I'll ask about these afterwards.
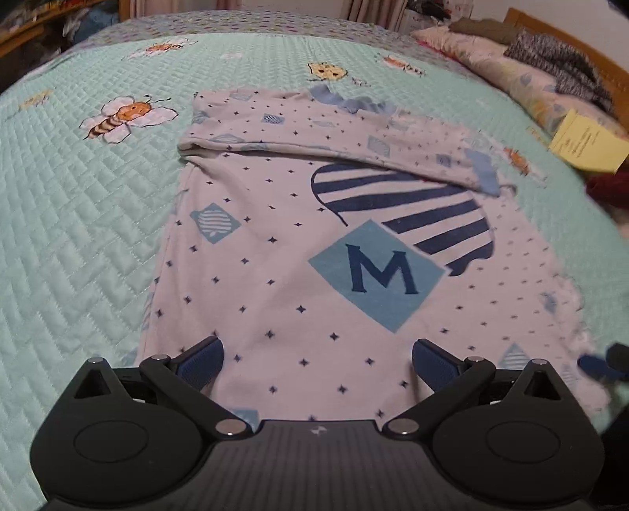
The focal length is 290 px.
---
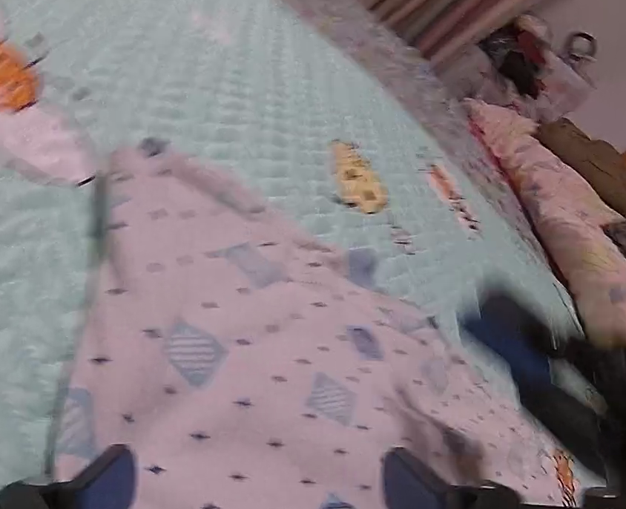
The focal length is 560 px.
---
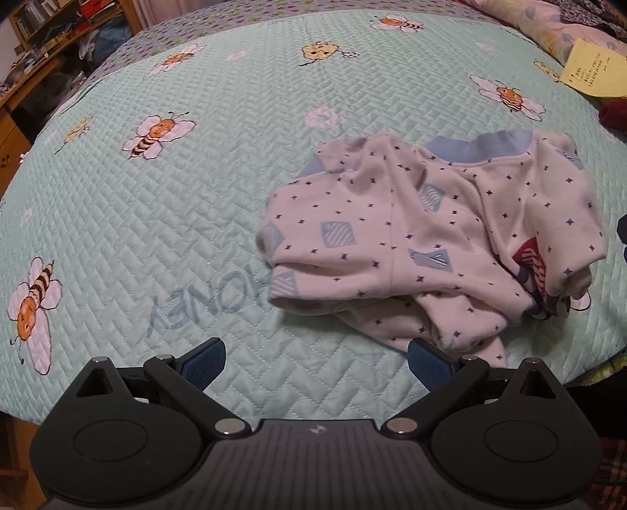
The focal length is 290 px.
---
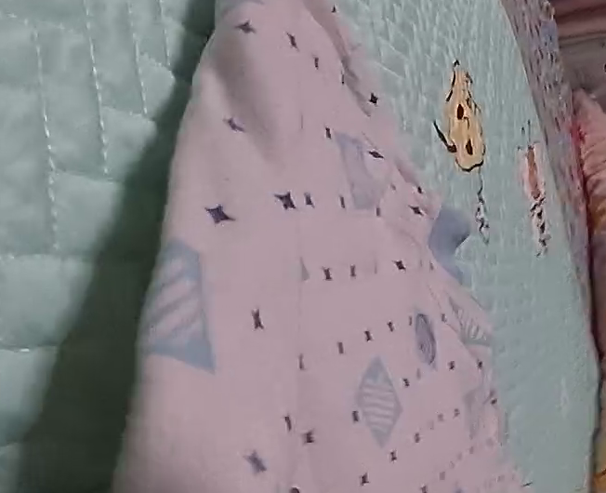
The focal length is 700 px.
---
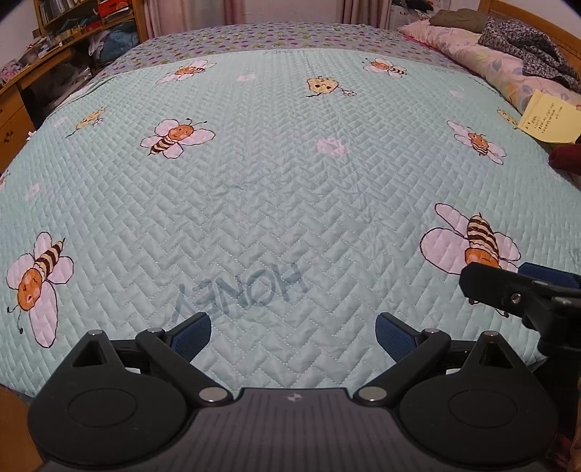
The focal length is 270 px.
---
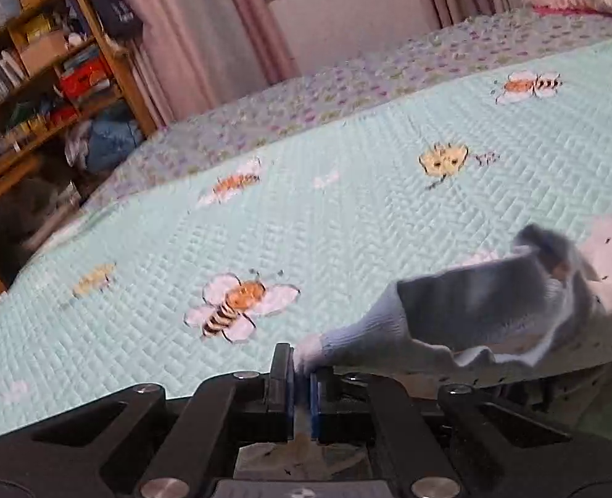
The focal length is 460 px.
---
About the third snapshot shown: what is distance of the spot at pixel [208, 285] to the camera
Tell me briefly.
Maybe 24.3cm.

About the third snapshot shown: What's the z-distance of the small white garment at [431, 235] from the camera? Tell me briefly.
About 18.8cm.

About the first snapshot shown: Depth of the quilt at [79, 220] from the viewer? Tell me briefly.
Estimated at 16.5cm.

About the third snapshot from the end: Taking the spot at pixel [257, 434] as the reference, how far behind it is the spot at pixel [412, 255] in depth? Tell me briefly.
13.7cm, approximately.

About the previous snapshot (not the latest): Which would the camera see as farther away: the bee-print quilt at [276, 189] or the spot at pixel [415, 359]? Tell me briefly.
The bee-print quilt at [276, 189] is the farther one.

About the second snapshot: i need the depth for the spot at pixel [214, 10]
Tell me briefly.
50.0cm.

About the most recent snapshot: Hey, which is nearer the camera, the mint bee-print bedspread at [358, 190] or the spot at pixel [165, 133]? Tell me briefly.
The mint bee-print bedspread at [358, 190] is nearer the lens.

